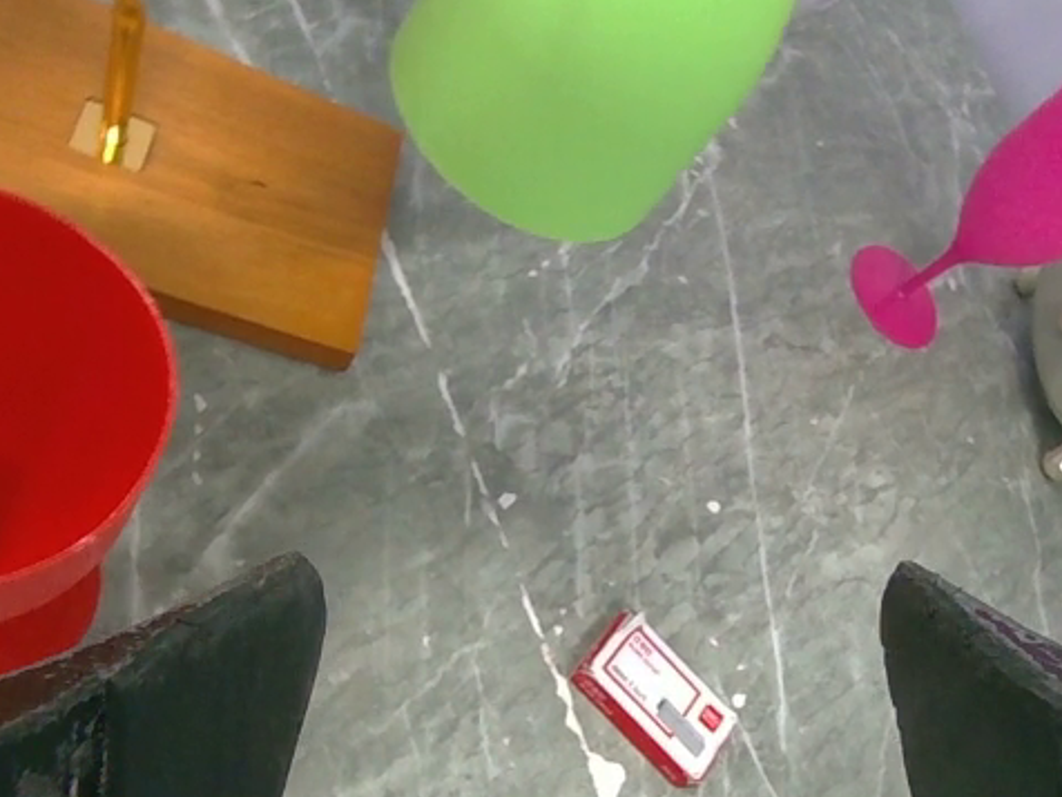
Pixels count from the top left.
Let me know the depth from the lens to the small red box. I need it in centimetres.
about 40.4cm
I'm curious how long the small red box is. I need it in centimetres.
about 7.1cm
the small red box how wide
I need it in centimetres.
about 4.0cm
